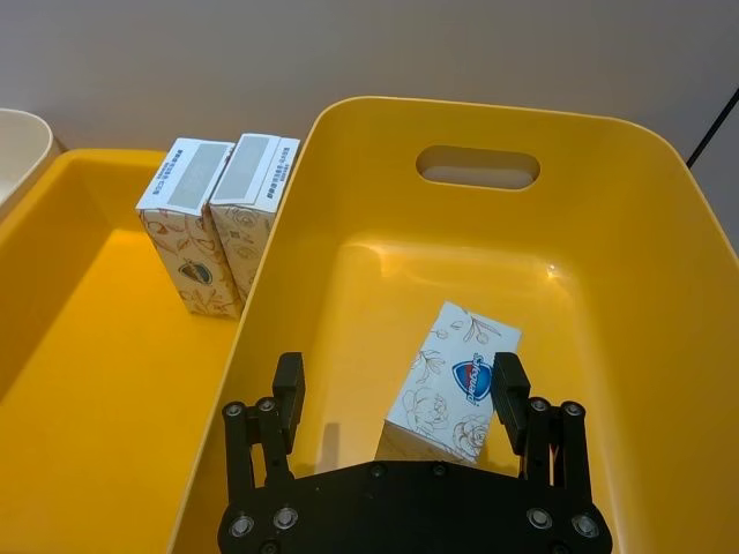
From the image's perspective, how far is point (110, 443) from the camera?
0.254 m

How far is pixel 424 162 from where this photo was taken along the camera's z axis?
0.303 metres

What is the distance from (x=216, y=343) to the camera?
29.4cm

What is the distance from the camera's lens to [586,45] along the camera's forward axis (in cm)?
23.6

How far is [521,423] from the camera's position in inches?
5.64

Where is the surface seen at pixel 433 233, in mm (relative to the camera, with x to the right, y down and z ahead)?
(46, -32, 341)

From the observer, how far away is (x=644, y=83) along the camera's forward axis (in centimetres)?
24.7

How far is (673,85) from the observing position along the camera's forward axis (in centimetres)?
24.6

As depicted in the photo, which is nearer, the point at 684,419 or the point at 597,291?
the point at 684,419

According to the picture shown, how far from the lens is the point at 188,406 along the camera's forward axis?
268 mm

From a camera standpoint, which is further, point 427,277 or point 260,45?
point 427,277

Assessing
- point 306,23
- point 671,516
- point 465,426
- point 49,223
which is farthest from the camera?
point 49,223

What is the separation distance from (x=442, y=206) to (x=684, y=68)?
0.509 ft

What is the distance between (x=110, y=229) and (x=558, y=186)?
1.075 feet

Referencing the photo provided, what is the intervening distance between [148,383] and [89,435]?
4.0 cm

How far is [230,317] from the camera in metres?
0.301

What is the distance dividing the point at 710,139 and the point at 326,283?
0.824 ft

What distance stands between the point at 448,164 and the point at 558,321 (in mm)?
132

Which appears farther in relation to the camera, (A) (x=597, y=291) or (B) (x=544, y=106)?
(A) (x=597, y=291)

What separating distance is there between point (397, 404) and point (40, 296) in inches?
9.90

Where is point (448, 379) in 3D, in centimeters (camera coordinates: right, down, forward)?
(2.9, 3.9, 17.3)

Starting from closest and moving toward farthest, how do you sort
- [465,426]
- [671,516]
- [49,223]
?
1. [465,426]
2. [671,516]
3. [49,223]

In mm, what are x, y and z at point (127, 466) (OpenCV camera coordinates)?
(-134, 104, 247)
